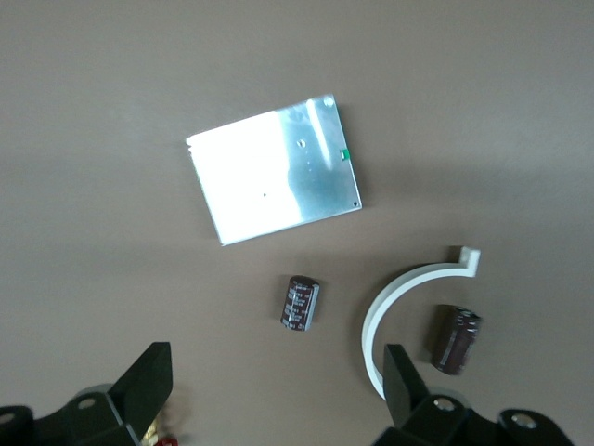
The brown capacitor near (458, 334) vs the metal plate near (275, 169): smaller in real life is the brown capacitor.
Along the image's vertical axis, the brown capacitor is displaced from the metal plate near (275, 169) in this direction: down.
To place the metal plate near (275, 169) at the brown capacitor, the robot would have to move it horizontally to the right in the image.
